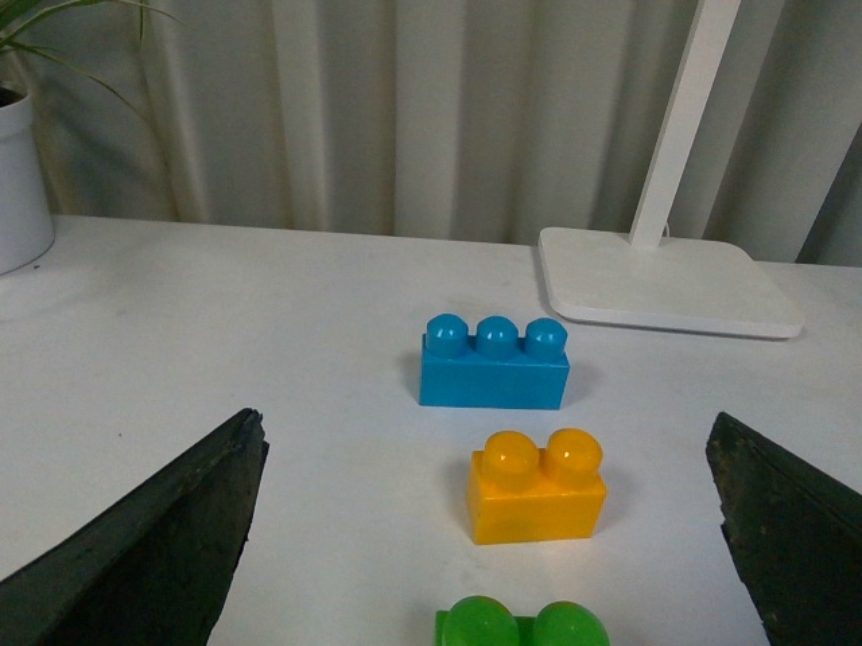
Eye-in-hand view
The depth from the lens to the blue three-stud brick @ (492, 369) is 0.354 m.
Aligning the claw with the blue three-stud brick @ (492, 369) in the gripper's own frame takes 0.031 m right and 0.132 m down.
